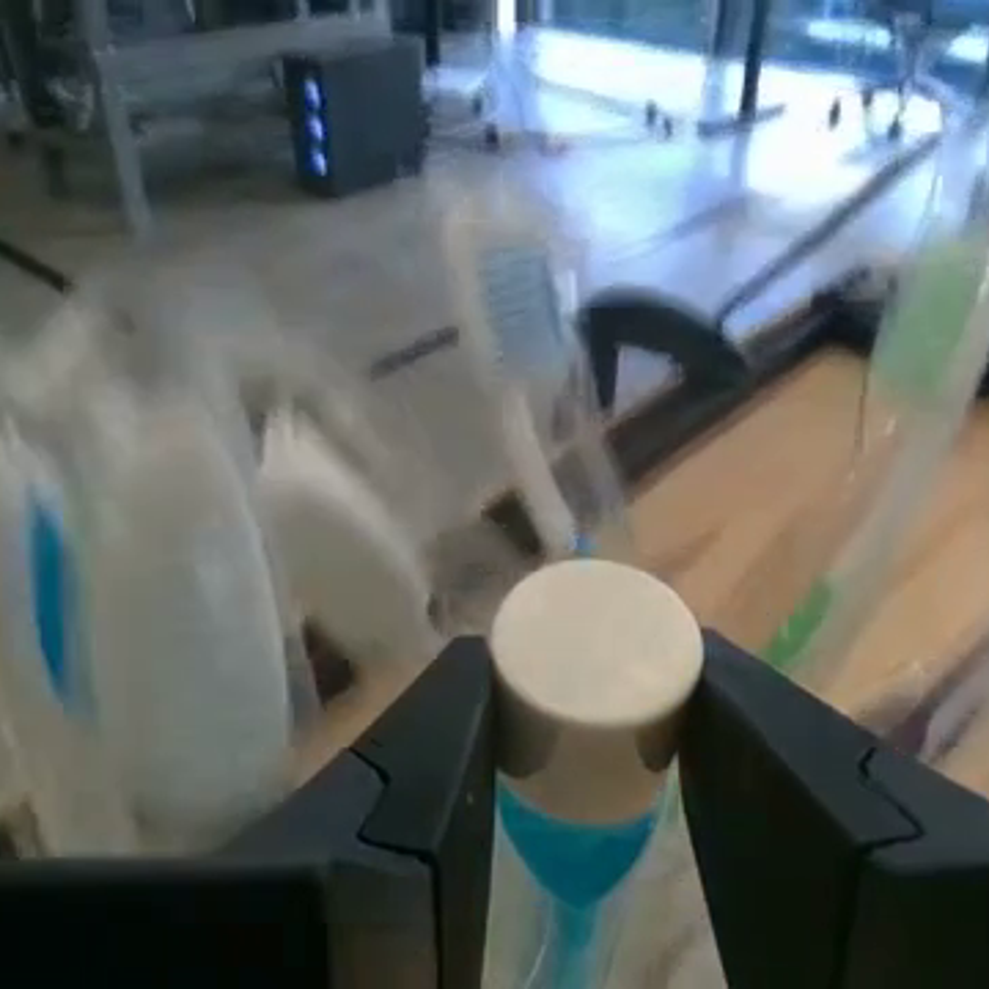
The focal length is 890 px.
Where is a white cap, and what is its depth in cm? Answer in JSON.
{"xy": [597, 644], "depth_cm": 9.1}
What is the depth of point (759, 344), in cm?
47.4
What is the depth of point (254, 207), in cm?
322.8
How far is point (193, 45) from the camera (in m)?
2.95
